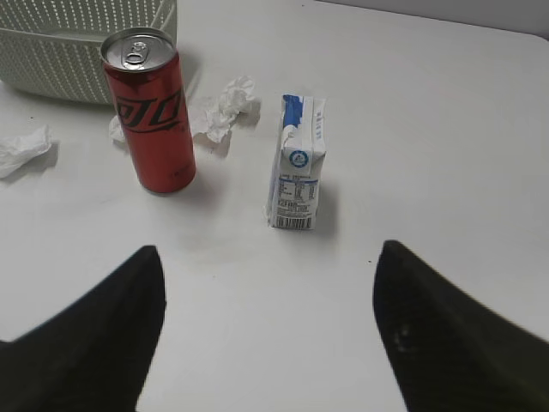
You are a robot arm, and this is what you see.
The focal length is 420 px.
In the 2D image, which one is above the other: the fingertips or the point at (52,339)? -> In the 2D image, the fingertips are above the point at (52,339).
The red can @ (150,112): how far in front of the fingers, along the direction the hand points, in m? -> 0.215 m along the approach axis.
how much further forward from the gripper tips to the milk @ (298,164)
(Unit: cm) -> 19.0 cm.
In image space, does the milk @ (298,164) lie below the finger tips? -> No.
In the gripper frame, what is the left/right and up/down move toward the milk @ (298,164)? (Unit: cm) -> It's 2.3 cm to the right and 3.8 cm down.
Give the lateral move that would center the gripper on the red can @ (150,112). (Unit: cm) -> Best guess: 8.7 cm to the left.
